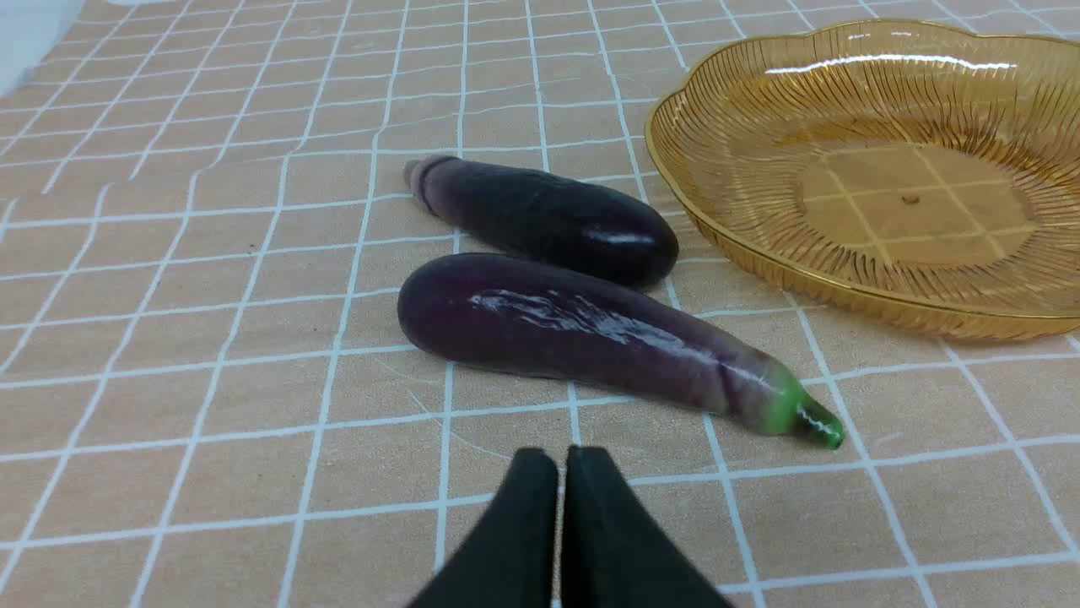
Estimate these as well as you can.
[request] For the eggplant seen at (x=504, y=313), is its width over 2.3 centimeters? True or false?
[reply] True.
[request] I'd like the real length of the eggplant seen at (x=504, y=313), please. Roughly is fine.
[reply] Roughly 15 centimeters.
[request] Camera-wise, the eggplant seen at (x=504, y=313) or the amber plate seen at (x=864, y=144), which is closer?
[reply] The eggplant.
